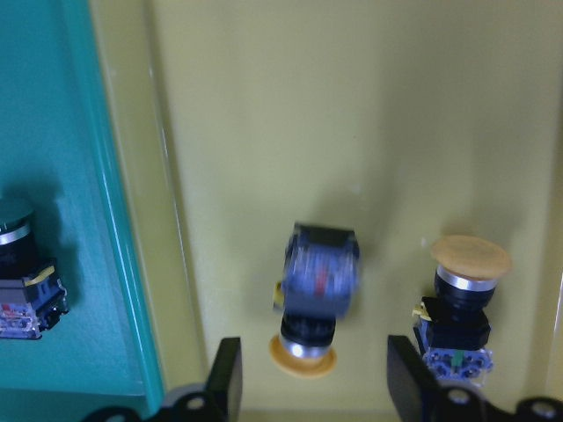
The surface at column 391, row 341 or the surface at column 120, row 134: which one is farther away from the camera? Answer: the surface at column 120, row 134
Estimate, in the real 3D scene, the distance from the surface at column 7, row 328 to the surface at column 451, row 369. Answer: 24.9 centimeters
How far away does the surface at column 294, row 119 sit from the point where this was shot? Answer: 21.3 centimeters
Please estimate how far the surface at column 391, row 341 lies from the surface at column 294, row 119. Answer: 12.0 centimeters
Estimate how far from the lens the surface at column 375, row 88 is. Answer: 20.4 centimeters
